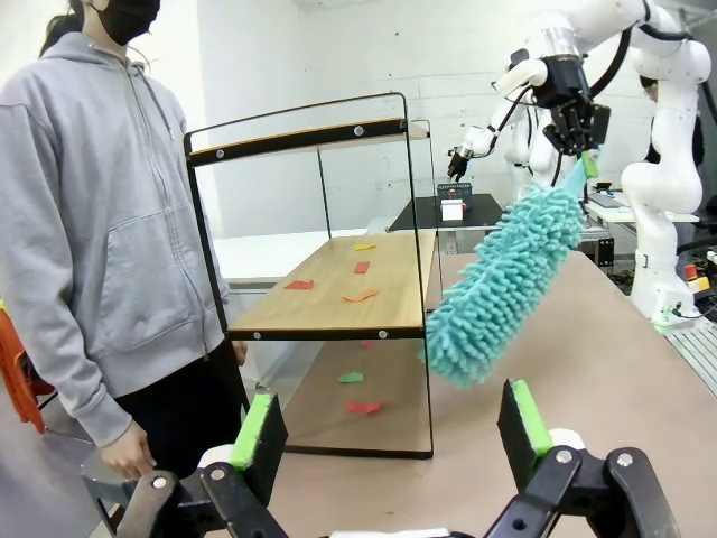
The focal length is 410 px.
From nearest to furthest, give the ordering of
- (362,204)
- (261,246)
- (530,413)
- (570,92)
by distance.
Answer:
(530,413) → (570,92) → (261,246) → (362,204)

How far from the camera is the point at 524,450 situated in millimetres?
104

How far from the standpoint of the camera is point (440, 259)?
1091 millimetres

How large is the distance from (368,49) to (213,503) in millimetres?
3468

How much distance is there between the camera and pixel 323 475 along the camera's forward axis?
398 millimetres

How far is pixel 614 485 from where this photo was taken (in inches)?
3.05

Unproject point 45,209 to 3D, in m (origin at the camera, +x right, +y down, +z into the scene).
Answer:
(-0.387, -0.082, 0.392)

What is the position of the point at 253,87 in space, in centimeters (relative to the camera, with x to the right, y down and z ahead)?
(-65.0, -115.5, 227.4)

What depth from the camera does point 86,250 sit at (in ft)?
1.54

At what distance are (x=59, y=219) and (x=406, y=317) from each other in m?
0.44

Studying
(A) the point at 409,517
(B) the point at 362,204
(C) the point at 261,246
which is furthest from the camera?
(B) the point at 362,204

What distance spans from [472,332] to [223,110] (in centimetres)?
200.4

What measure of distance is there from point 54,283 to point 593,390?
0.70 m

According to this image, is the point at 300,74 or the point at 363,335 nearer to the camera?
the point at 363,335

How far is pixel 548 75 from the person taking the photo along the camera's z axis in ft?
1.59

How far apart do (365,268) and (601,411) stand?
0.36 metres

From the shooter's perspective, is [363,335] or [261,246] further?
[261,246]

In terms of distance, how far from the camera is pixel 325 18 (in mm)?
2934

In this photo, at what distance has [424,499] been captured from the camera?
0.35m

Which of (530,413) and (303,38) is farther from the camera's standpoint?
(303,38)

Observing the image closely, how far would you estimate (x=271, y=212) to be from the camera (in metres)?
2.50

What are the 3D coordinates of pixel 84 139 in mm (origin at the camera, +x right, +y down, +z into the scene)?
(-369, -182, 437)

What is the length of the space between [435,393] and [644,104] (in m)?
3.71
